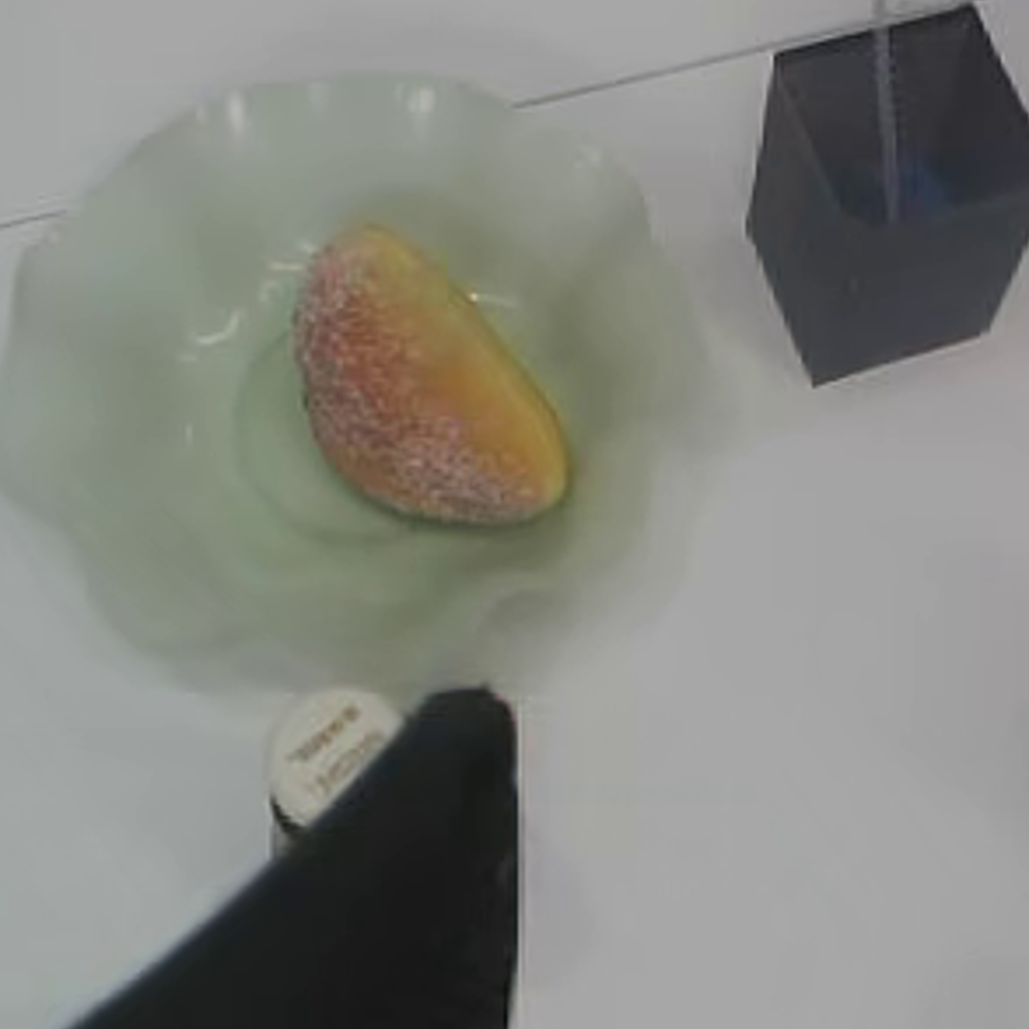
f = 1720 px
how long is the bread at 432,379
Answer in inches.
4.2 in

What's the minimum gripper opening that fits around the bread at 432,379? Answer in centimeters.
6.9 cm

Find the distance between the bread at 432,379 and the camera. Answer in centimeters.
53.9 cm

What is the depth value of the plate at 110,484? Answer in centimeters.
55.0 cm

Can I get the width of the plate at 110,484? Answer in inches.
8.6 in

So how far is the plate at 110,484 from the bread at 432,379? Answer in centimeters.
11.0 cm

